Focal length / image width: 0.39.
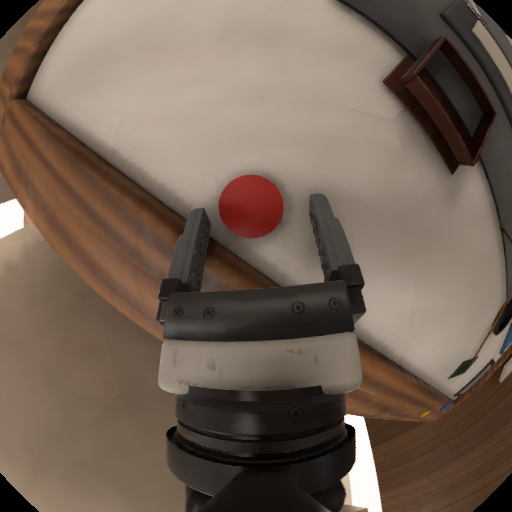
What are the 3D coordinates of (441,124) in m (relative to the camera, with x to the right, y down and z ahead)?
(0.136, -0.096, 0.079)

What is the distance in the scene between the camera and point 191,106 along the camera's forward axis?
0.109 meters

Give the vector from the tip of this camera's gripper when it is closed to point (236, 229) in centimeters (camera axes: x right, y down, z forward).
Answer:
(-1.4, 1.2, 1.2)

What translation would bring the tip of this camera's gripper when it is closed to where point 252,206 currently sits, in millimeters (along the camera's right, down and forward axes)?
(-3, -3, 4)

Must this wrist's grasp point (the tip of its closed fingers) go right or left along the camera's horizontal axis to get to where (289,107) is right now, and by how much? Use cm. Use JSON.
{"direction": "right", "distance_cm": 2.1}

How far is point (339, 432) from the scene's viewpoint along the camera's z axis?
0.040 meters

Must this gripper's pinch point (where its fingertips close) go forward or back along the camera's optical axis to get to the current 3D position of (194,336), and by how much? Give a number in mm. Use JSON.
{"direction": "back", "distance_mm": 62}

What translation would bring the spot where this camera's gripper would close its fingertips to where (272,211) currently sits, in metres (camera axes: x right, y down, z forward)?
(0.010, 0.000, 0.005)

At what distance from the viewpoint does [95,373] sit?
75.1 cm

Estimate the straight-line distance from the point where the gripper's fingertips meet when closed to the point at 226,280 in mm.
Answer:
52

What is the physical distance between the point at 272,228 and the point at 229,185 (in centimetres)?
4.1

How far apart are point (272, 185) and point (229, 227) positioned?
41 millimetres

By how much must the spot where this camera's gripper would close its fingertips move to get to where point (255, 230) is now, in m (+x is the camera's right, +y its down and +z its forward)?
(-0.001, 0.012, 0.011)

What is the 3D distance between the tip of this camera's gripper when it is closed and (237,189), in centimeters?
1.9

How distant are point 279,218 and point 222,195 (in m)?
0.041

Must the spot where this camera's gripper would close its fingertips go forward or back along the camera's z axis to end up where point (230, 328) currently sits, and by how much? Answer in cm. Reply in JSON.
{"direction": "back", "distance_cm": 6.2}

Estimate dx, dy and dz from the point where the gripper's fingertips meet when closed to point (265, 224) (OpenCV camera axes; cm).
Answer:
(0.6, 0.9, 0.9)

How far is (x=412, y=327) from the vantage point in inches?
6.97

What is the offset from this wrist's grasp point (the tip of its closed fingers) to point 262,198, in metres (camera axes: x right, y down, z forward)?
(0.003, -0.008, 0.002)

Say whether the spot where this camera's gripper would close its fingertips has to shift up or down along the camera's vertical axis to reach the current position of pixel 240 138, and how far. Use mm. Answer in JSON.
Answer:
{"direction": "up", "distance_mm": 48}
